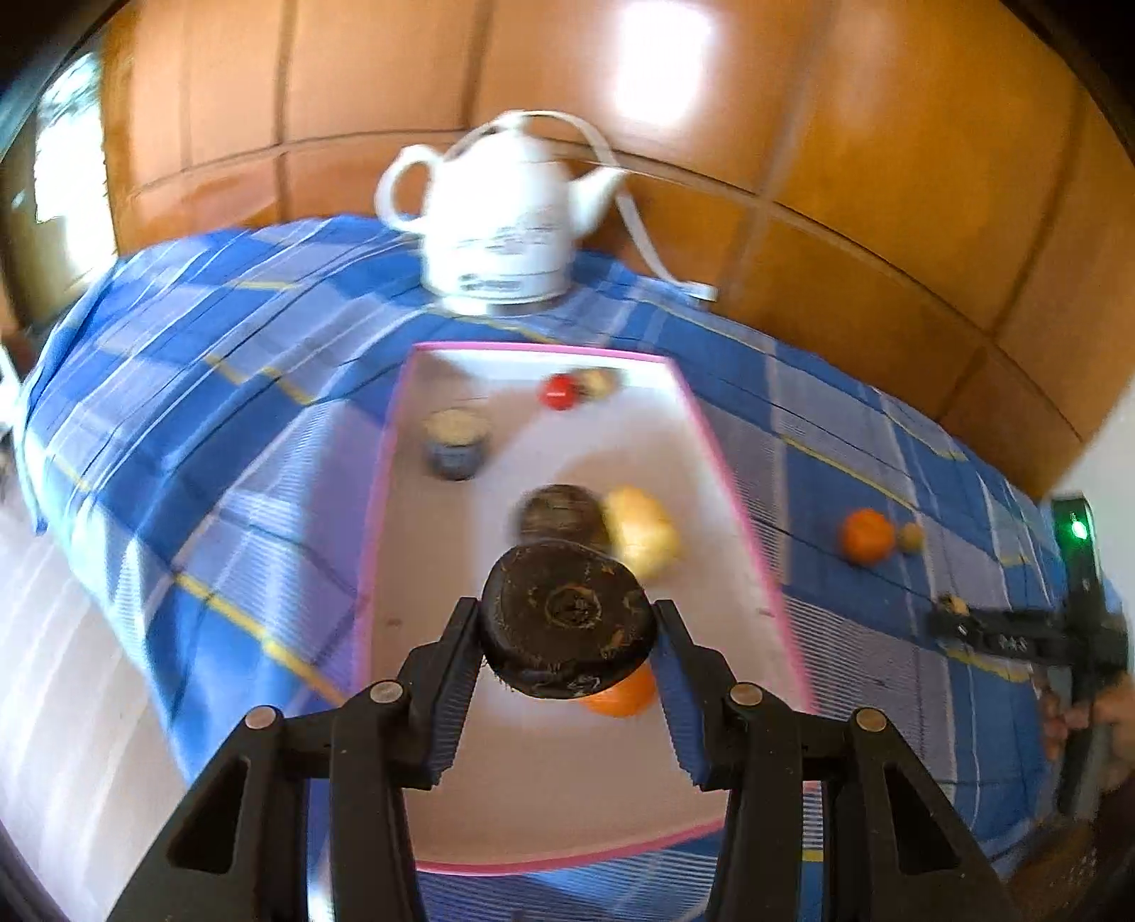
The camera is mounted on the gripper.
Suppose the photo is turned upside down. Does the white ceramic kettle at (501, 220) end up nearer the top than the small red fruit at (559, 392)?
no
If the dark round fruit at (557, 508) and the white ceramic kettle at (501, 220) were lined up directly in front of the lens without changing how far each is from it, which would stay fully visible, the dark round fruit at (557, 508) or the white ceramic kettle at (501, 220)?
the dark round fruit
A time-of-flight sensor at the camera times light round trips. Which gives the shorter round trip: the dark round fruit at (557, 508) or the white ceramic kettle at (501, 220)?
the dark round fruit
